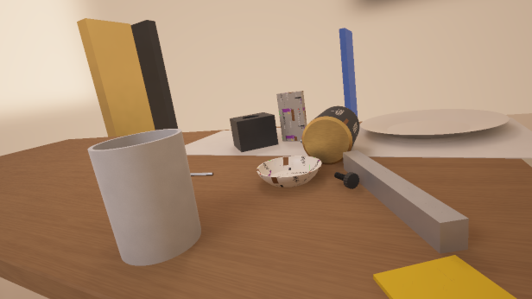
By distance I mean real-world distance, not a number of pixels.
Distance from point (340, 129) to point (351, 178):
9.4 centimeters
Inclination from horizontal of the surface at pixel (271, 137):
90°
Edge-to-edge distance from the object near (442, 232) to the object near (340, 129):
0.8 centimeters
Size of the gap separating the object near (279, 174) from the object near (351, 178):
2.1 centimeters
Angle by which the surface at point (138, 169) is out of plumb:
1°
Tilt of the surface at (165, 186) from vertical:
1°
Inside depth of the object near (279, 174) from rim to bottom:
1.7 centimeters
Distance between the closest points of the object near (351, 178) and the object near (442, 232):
0.4 centimeters
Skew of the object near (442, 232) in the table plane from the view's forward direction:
2°
